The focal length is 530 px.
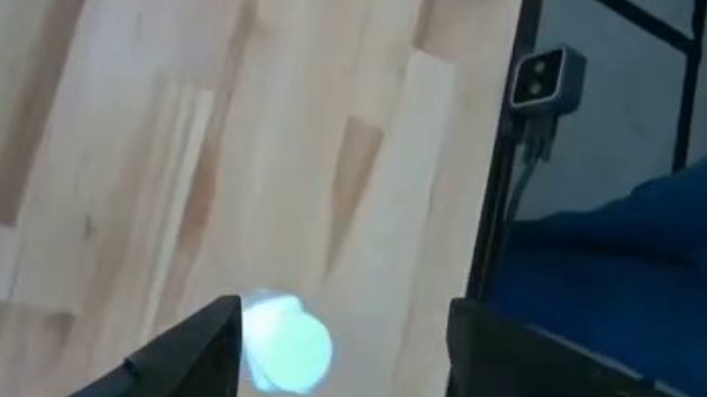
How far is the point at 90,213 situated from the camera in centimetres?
29.8

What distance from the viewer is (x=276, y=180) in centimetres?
35.4

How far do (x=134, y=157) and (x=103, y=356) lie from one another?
0.396ft

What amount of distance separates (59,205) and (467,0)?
0.342 m

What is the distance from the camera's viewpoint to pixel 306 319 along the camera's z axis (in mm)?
267

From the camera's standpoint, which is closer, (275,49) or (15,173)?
(15,173)

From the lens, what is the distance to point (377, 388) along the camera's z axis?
0.383 metres

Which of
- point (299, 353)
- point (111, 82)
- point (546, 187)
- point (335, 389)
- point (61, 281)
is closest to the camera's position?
point (299, 353)

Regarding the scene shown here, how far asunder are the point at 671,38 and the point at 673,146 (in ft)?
1.229

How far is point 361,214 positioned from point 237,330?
0.288m

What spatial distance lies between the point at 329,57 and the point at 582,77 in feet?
0.635

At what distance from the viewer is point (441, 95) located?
0.424 meters

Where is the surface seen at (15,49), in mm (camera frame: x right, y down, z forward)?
(-190, -84, 285)

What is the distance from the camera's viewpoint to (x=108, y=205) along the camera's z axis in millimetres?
303

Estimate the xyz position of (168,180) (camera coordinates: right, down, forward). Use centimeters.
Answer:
(-11.5, -1.1, 32.1)

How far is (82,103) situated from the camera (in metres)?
0.300

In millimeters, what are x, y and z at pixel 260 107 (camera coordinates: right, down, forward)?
(-63, -60, 352)

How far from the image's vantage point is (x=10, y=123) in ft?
0.923

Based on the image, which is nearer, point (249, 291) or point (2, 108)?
point (2, 108)

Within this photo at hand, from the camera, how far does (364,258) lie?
38.3 centimetres

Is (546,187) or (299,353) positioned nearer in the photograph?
(299,353)

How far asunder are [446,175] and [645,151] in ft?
5.556

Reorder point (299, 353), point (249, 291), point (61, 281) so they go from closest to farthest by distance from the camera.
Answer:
1. point (299, 353)
2. point (61, 281)
3. point (249, 291)
